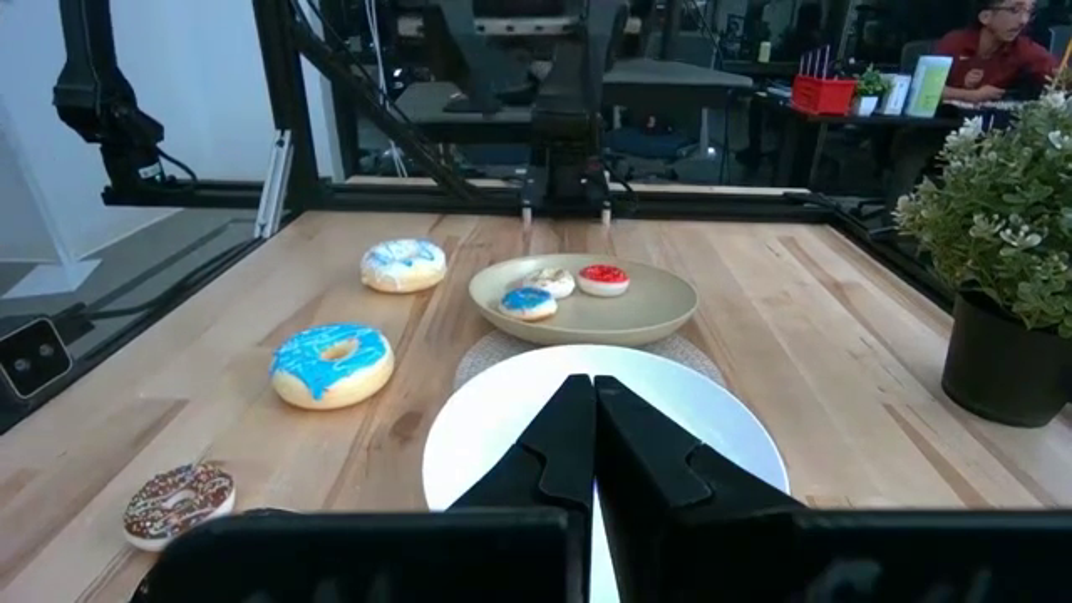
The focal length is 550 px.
Input: Reading the picture as a north-up map, is the potted plant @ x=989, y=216 further south than the small brown sprinkled donut @ x=188, y=496?
Output: No.
Input: If you cut the photo in half but wanted to keep the potted plant, which half would you keep, left or right?
Output: Right.
Input: If this image were projected onto a thin screen and watched from in front of the screen, would the small brown sprinkled donut @ x=188, y=496 appear to the left or right of the potted plant?
Output: Left.
Input: If image x increased to the left instead, would the x of the white donut @ x=404, y=265 minus the x of the small brown sprinkled donut @ x=188, y=496 be negative or positive?
Output: Negative.
Input: When painting this scene from back to front, would the white donut @ x=404, y=265 be painted after the small brown sprinkled donut @ x=188, y=496?
Output: No.
Input: If your eyes travel up the frame, which of the white donut @ x=404, y=265 or the small brown sprinkled donut @ x=188, y=496 is the final one they meet?
Output: The white donut.
